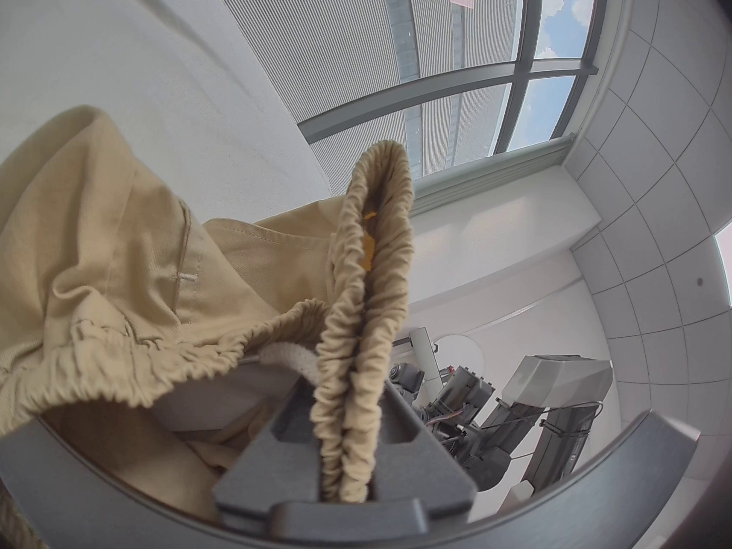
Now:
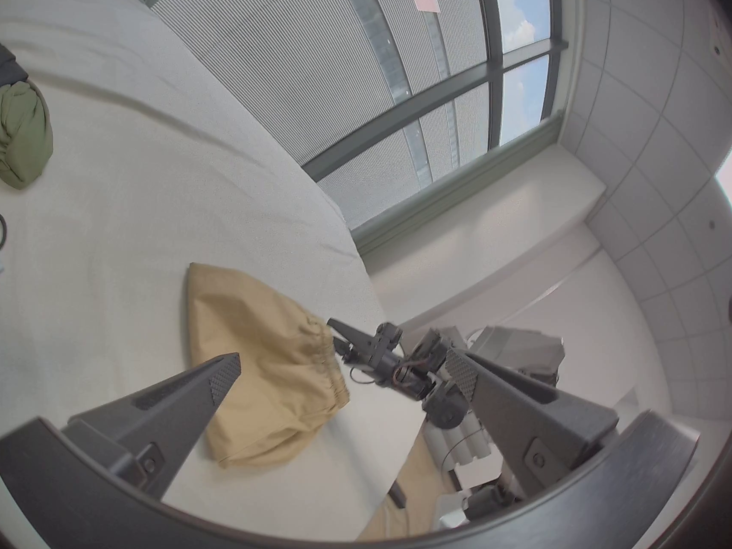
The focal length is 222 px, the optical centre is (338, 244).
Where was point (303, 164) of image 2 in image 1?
[299, 123]
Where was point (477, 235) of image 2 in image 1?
[463, 238]
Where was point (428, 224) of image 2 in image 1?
[415, 218]
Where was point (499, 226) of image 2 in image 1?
[486, 235]
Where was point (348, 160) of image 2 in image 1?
[347, 127]
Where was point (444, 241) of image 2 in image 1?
[429, 239]
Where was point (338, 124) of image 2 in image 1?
[345, 87]
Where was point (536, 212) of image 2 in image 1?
[526, 228]
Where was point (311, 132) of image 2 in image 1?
[313, 88]
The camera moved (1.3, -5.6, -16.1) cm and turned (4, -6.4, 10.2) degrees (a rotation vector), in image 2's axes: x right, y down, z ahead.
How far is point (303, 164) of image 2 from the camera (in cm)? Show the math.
Same point in image 1: (299, 123)
Lens distortion: too large to triangulate
Depth ≈ 147.3 cm
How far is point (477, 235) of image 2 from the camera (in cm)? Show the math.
Same point in image 1: (463, 238)
Lens distortion: too large to triangulate
Depth ≈ 189.6 cm
